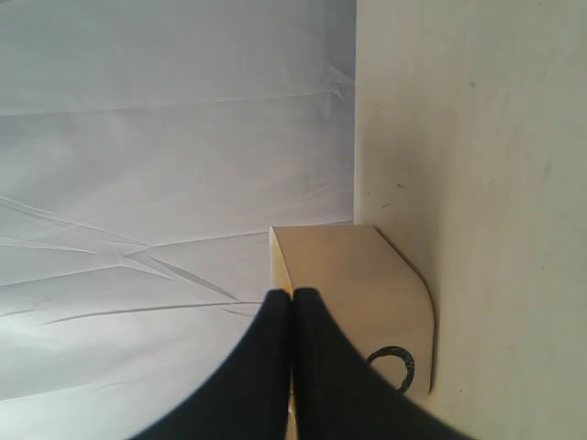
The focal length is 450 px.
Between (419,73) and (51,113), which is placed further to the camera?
(51,113)

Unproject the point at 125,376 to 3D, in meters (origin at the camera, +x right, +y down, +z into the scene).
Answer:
(-0.326, 0.343, 0.890)

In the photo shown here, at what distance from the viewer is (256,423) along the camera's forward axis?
62mm

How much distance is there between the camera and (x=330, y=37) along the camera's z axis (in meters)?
0.765

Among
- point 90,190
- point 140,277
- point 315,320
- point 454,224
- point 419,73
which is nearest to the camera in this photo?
point 315,320

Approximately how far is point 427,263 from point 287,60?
0.446m

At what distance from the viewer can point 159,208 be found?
0.797 m

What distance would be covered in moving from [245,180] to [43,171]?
12.89 inches

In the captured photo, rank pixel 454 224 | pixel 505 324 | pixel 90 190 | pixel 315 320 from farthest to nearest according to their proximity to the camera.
1. pixel 90 190
2. pixel 454 224
3. pixel 505 324
4. pixel 315 320

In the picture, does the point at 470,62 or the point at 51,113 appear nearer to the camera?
the point at 470,62

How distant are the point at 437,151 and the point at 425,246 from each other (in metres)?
0.104

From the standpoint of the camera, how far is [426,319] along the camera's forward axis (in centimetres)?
46.0

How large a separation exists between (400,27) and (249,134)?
359 mm

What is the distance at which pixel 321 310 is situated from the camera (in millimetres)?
102

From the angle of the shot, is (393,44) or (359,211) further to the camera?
(359,211)

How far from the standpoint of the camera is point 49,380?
0.860 meters

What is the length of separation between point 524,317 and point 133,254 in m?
0.664

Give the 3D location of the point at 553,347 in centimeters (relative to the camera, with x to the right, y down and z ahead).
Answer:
(17.0, 9.6, 29.7)

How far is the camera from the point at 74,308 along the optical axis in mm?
822

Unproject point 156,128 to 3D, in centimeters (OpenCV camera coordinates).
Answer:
(-22.6, -12.0, 75.3)

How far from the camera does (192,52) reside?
73.1 cm

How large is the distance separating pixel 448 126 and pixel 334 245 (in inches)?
8.32

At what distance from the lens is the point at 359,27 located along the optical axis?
637 millimetres
